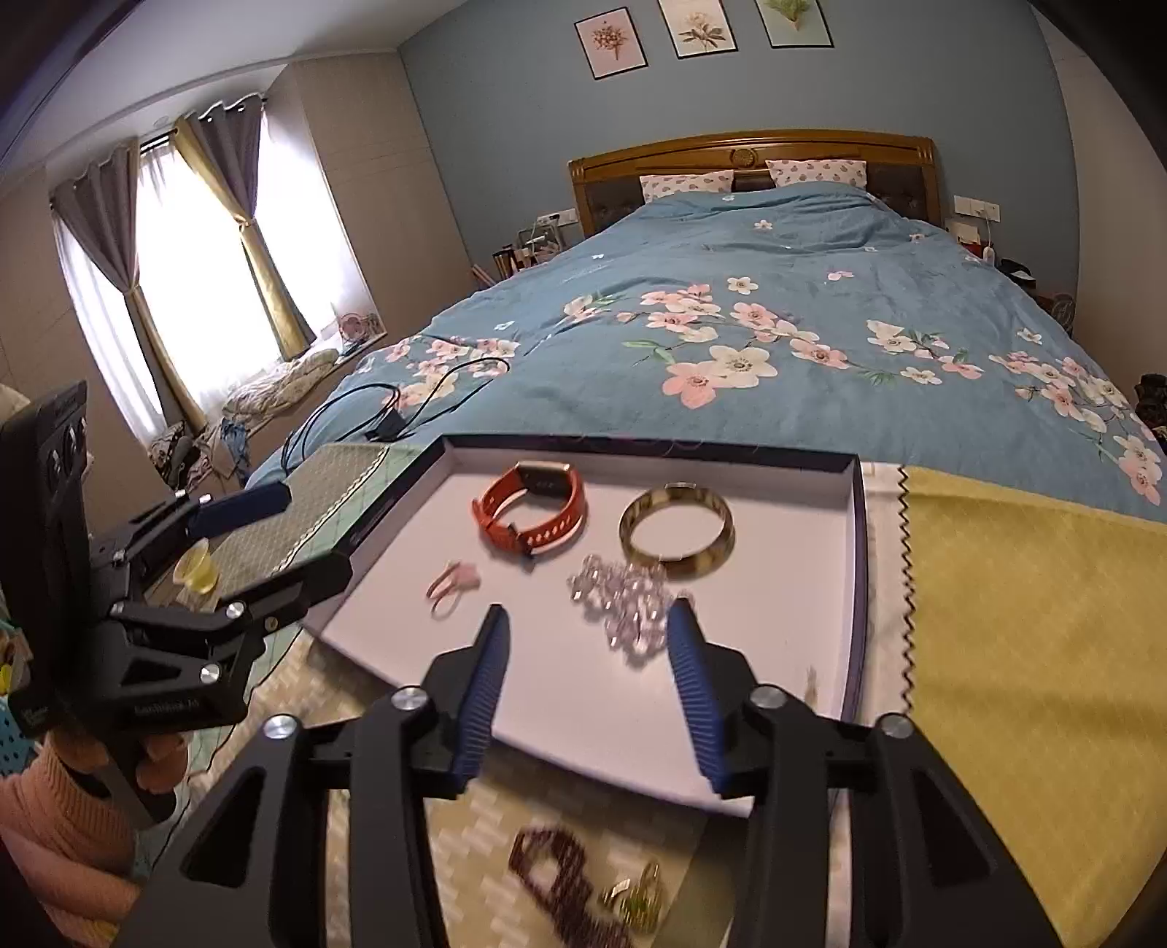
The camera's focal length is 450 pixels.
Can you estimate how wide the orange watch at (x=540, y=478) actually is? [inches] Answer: 2.6 inches
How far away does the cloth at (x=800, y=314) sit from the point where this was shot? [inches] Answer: 25.4 inches
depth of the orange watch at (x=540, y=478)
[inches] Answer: 11.2 inches
